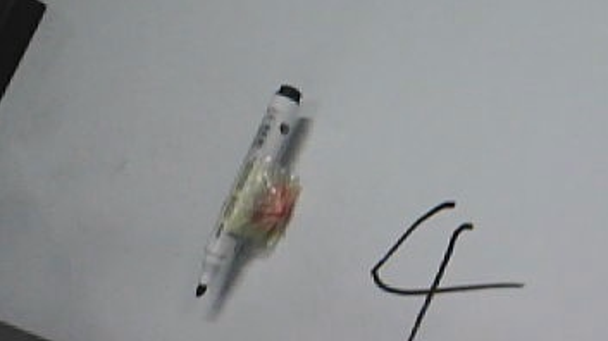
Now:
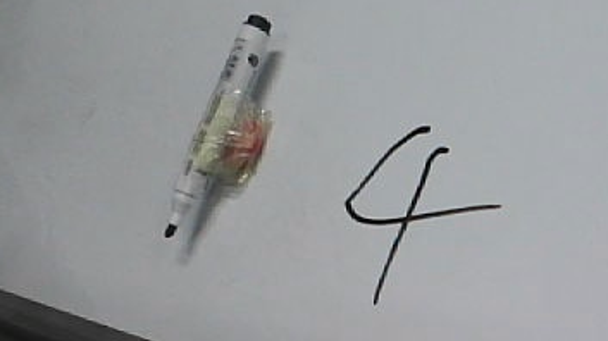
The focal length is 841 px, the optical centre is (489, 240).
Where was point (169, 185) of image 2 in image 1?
[199, 244]
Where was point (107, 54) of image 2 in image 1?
[139, 106]
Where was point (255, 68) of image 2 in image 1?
[286, 135]
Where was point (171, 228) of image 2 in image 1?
[201, 287]
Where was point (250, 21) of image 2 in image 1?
[282, 91]
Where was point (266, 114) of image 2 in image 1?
[295, 180]
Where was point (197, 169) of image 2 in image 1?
[227, 232]
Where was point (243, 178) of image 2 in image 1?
[272, 241]
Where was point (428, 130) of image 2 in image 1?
[453, 205]
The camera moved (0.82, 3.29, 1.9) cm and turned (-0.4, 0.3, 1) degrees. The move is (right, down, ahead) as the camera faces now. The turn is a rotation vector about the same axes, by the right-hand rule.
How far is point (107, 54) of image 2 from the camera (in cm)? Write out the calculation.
Match in image 1: (139, 106)
Lens distortion: small
Corrected for the turn = (139, 106) rotated by (0.4, -0.3, -1) degrees = (131, 106)
Disparity in y = 106 - 54 = 52 px
Pixels from centre = 106 - 240 = -134 px
Depth = (focal length * move down - pixels from centre * move ahead) / disparity = (841 * 3.29 - (-134) * 1.9) / 52 = (2766.89 - (-254.6)) / 52 = 3021.49 / 52 = 58.1 cm
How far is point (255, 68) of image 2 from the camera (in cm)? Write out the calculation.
Match in image 1: (286, 135)
Lens distortion: small
Corrected for the turn = (286, 135) rotated by (0.4, -0.3, -1) degrees = (279, 132)
Disparity in y = 132 - 68 = 64 px
Pixels from centre = 132 - 240 = -108 px
Depth = (focal length * move down - pixels from centre * move ahead) / disparity = (841 * 3.29 - (-108) * 1.9) / 64 = (2766.89 - (-205.2)) / 64 = 2972.09 / 64 = 46.4 cm
